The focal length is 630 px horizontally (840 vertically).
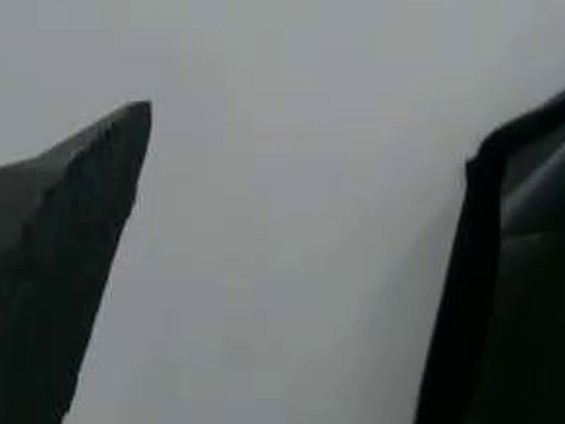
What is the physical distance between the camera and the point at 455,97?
424mm

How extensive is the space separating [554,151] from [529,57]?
0.056 metres

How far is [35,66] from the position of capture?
16.39 inches

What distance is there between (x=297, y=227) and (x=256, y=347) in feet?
0.250

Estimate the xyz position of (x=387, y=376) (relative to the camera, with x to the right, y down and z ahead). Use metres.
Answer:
(0.082, 0.093, 0.483)

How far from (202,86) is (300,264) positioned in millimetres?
118

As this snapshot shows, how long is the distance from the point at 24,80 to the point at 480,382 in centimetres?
33.7

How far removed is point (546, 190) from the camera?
0.395 meters

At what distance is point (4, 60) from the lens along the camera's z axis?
415 millimetres

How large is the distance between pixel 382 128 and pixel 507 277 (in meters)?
0.112

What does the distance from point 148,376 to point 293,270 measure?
0.122 meters

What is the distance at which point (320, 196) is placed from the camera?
1.452ft

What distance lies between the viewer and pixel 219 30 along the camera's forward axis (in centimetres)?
41.1

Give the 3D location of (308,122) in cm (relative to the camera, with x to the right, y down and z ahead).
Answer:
(1.9, -4.6, 42.8)

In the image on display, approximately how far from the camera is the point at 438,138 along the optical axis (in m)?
0.432

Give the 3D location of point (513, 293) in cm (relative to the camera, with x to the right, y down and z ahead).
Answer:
(15.3, 4.0, 40.6)

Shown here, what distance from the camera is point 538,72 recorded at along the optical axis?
1.377 ft

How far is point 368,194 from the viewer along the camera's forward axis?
443 millimetres
